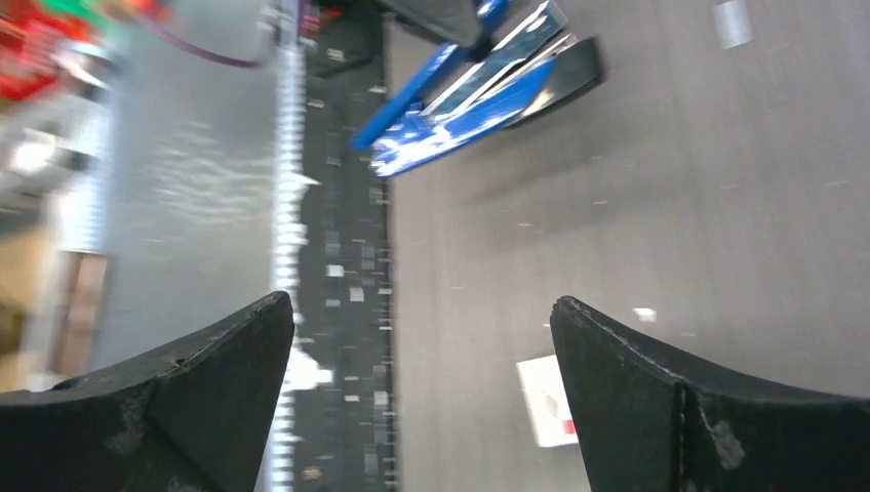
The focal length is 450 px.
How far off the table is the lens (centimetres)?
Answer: Roughly 32.6 cm.
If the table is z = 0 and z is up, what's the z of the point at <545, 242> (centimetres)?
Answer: Roughly 0.0 cm.
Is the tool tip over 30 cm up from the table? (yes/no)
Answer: No.
